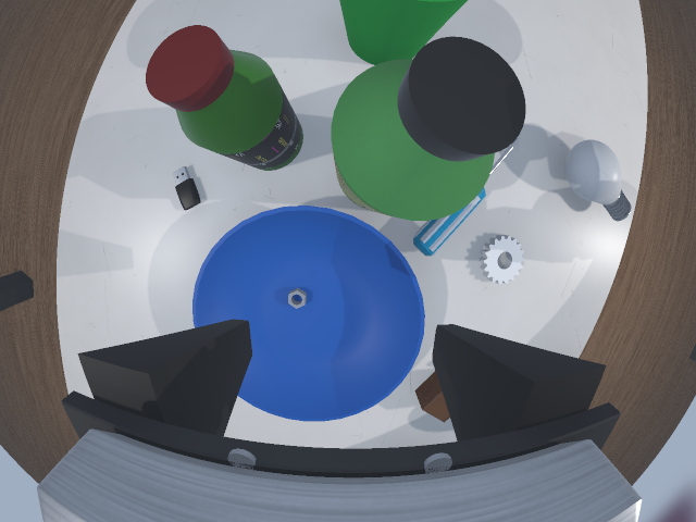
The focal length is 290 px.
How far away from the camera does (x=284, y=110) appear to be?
129 mm

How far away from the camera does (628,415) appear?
3.902 feet

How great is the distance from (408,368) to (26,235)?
185.4 centimetres

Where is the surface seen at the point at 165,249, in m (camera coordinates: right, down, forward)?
(-0.156, -0.010, 0.216)

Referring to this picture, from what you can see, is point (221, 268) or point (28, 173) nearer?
point (221, 268)

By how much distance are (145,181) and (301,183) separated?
5.58 inches

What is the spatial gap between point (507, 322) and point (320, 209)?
195 mm

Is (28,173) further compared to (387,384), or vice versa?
(28,173)

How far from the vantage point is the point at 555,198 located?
215 mm

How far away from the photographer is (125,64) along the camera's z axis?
0.585ft

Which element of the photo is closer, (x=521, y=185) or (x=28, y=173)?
(x=521, y=185)

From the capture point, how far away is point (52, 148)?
0.778 meters

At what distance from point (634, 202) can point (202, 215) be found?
44.8 cm

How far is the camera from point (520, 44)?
0.185 meters

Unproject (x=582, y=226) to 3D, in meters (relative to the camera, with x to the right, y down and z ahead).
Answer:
(0.230, -0.034, 0.221)

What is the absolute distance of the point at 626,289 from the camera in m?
0.978

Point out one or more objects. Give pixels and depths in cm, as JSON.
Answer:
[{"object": "gear", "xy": [495, 252], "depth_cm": 21.4}, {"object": "cube", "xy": [433, 398], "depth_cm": 21.7}, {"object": "nut", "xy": [293, 301], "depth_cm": 21.8}, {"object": "plug", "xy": [186, 188], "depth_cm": 19.8}, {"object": "bowl", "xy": [337, 319], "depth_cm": 22.6}, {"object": "bottle", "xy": [440, 114], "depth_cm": 5.5}]

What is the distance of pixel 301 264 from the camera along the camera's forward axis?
21.7 cm
